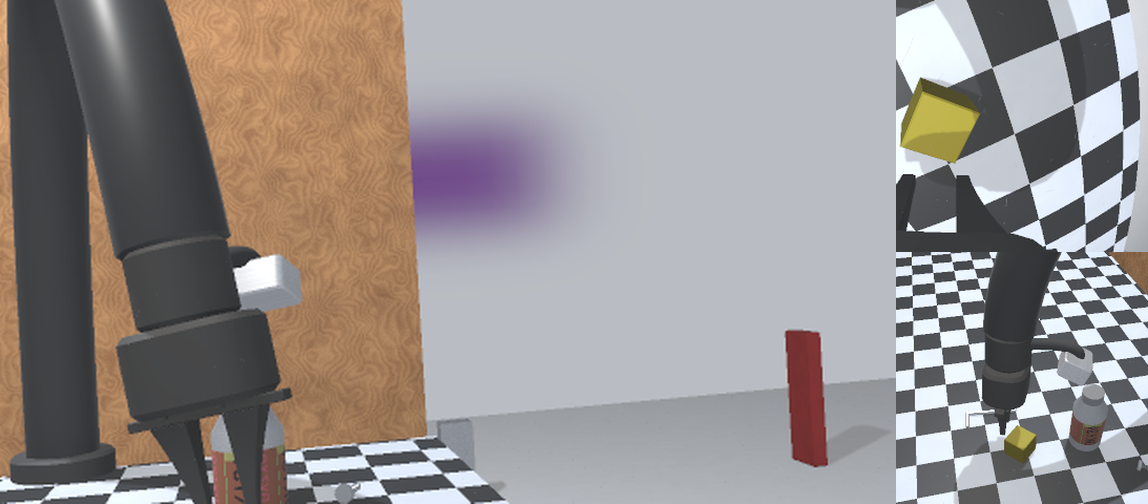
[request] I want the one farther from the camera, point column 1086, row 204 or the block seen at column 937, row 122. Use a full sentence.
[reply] As for point column 1086, row 204 and the block seen at column 937, row 122, the farther away is point column 1086, row 204.
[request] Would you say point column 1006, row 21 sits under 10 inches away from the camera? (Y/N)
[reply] Y.
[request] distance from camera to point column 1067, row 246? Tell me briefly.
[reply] The depth of point column 1067, row 246 is 11.5 inches.
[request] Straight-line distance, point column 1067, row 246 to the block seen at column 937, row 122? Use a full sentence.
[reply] The 3D distance between point column 1067, row 246 and the block seen at column 937, row 122 comes to 9.8 inches.
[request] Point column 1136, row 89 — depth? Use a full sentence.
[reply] Point column 1136, row 89 appears at a camera distance of 8.9 inches.
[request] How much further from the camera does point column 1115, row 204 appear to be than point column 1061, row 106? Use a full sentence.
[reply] From the viewpoint, point column 1115, row 204 is farther than point column 1061, row 106 by approximately 3.9 inches.
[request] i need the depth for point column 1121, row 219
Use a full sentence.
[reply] Looking through the camera, point column 1121, row 219 is about 12.5 inches away.
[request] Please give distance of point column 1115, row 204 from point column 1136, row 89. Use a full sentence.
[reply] As the crow flies, point column 1115, row 204 to point column 1136, row 89 is 5.6 inches.
